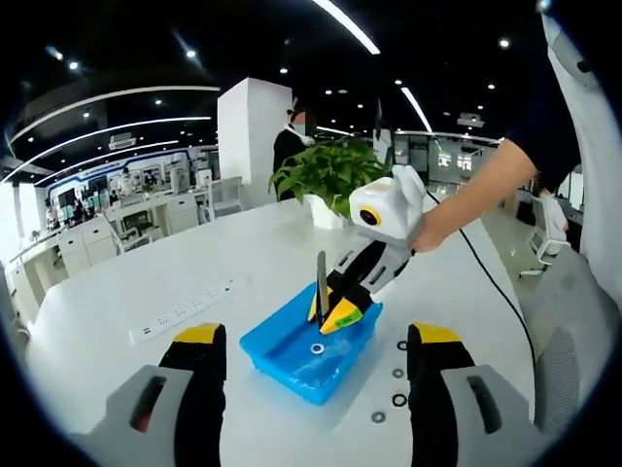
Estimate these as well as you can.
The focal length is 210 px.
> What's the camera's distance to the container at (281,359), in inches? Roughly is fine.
9 inches
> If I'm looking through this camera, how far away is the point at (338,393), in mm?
185 millimetres
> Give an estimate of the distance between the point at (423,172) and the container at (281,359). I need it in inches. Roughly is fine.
242 inches
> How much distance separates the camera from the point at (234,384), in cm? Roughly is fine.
19 centimetres
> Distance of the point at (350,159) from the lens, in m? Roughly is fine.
0.57 metres
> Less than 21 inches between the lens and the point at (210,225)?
no
